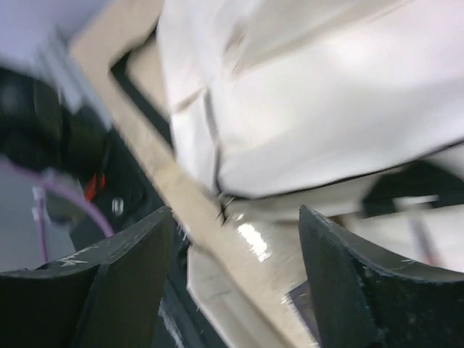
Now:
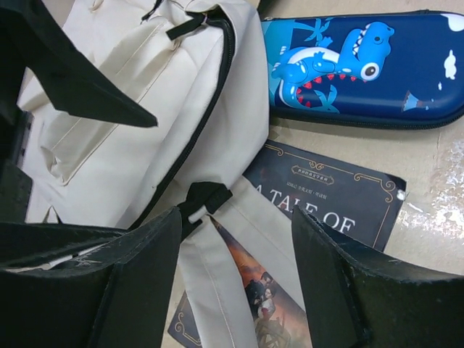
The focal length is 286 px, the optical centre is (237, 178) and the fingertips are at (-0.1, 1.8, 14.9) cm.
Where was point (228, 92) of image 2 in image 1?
out of view
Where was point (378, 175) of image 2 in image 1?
out of view
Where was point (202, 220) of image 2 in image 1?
[409, 208]
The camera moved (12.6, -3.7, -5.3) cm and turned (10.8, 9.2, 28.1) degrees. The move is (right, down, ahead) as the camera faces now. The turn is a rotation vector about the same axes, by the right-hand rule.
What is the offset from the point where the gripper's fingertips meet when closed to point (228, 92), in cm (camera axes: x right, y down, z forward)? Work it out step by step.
Same point in image 1: out of view, so can't triangulate
Estimated depth ≈ 25.2 cm
Right of the camera = (x - centre x) · depth / focal length = (228 - 237) · 25.2 / 286 = -0.8 cm
Down from the camera = (y - centre y) · depth / focal length = (92 - 178) · 25.2 / 286 = -7.6 cm
Offset = (right, down, depth) - fingertips = (-0.8, -7.6, 25.2) - (-0.1, 1.8, 14.9) = (-0.7, -9.4, 10.3) cm
Between the fingers? no
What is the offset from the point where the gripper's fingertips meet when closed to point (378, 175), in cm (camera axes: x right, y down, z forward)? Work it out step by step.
Same point in image 1: out of view, so can't triangulate
Estimated depth ≈ 22.7 cm
Right of the camera = (x - centre x) · depth / focal length = (378 - 237) · 22.7 / 286 = 11.2 cm
Down from the camera = (y - centre y) · depth / focal length = (175 - 178) · 22.7 / 286 = -0.2 cm
Offset = (right, down, depth) - fingertips = (11.2, -0.2, 22.7) - (-0.1, 1.8, 14.9) = (11.3, -2.0, 7.8) cm
Between the fingers? no
